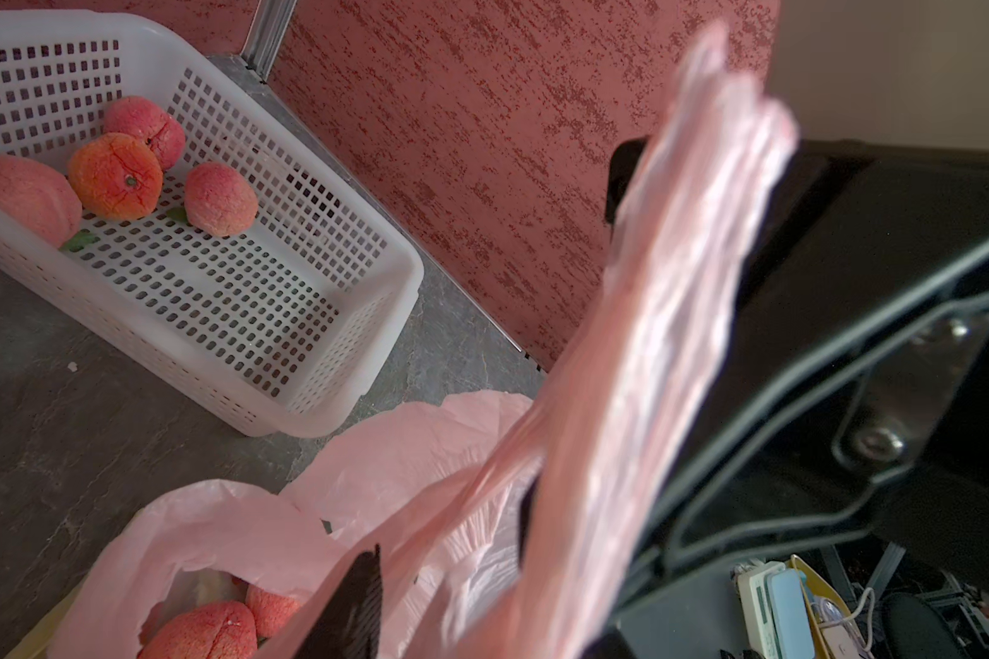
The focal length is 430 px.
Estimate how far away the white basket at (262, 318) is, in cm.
38.5
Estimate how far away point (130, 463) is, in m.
0.302
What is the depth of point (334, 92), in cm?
70.3
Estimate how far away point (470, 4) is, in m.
0.588
